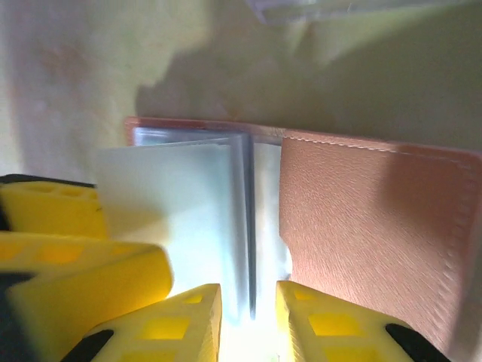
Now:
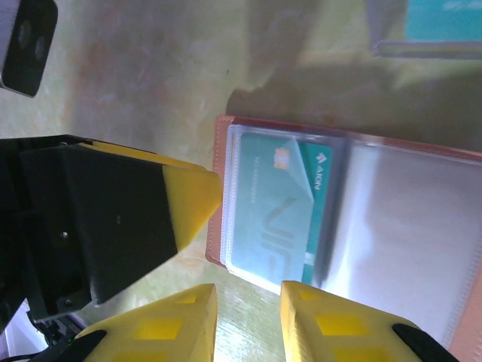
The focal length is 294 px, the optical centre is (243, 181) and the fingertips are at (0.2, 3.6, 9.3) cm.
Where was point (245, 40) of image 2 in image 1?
[138, 26]
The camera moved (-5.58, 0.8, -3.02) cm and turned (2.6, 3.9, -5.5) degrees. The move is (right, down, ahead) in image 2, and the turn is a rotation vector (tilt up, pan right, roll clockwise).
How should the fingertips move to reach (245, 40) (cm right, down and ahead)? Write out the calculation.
Same point in image 1: (138, 26)
Lens distortion: small
With the camera's turn undone = (138, 26) rotated by (-2.6, -3.9, 5.5) degrees = (133, 29)
Disparity in x = 133 - 245 = -112 px
Pixels from centre = 133 - 243 = -110 px
Depth = (focal length · move right - pixels from centre · move ahead) / disparity = (294 · (-5.58) - (-110) · (-3.02)) / (-112) = (-1640.52 - 332.2) / (-112) = -1972.72 / (-112) = 17.6 cm
Right of the camera = (x - centre x) · depth / focal length = (245 - 243) · 17.6 / 294 = 0.1 cm
Down from the camera = (y - centre y) · depth / focal length = (40 - 181) · 17.6 / 294 = -8.4 cm
Offset = (right, down, depth) - fingertips = (0.1, -8.4, 17.6) - (0.2, 3.6, 9.3) = (-0.1, -12.0, 8.3) cm
If I closed now, would that point be between the fingertips? no
